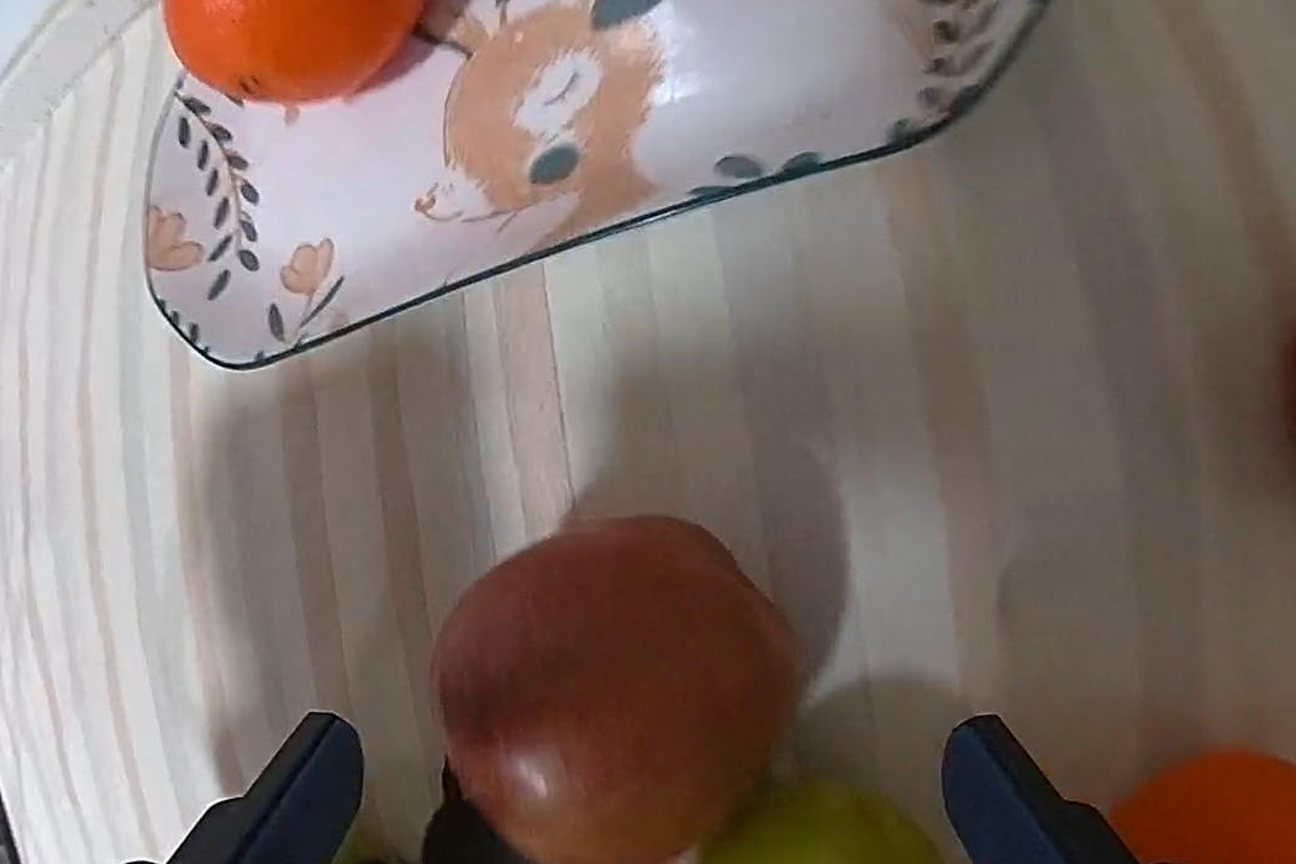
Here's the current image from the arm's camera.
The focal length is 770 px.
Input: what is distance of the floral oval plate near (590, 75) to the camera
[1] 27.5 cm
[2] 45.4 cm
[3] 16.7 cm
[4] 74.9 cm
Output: [3]
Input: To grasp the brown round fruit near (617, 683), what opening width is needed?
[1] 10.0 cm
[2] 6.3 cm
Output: [2]
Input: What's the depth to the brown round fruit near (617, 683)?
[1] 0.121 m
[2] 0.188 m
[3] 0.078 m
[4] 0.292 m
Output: [1]
